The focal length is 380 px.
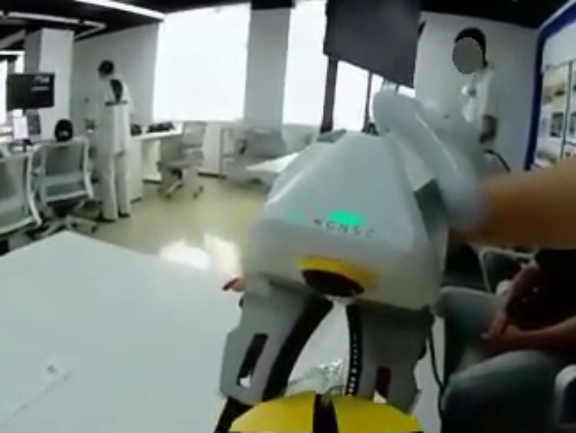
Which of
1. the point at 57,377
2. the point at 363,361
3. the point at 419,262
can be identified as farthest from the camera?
the point at 57,377

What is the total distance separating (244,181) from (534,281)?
4382 millimetres

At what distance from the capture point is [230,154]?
513.3 centimetres

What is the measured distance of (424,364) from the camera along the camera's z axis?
0.591 metres

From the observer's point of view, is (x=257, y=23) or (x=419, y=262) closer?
(x=419, y=262)

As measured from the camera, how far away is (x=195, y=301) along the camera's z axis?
786 mm

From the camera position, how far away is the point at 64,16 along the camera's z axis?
478.8 centimetres

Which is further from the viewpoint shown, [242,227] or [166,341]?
[242,227]

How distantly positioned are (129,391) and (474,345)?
3.444 ft

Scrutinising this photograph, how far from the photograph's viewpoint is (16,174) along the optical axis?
6.915 feet

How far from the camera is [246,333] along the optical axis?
16.8cm

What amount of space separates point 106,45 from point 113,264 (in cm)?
625.9

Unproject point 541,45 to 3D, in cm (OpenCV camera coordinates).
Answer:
(298.9, -209.6, 338.4)

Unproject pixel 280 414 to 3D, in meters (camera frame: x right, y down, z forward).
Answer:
(-0.003, 0.056, 0.096)

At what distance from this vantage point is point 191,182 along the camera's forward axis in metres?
4.840

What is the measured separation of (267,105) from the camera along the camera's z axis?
197.46 inches

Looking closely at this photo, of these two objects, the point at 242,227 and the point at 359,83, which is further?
the point at 359,83

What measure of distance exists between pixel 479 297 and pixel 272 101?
4.341 metres

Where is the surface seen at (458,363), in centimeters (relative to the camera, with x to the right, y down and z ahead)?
(52.7, 46.4, 102.3)

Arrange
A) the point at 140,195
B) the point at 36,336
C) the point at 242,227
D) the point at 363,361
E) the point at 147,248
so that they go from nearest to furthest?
the point at 363,361, the point at 36,336, the point at 147,248, the point at 242,227, the point at 140,195

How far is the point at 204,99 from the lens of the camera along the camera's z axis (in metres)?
5.252

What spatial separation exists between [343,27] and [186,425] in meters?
0.737

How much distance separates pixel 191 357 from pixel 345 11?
70.6 centimetres
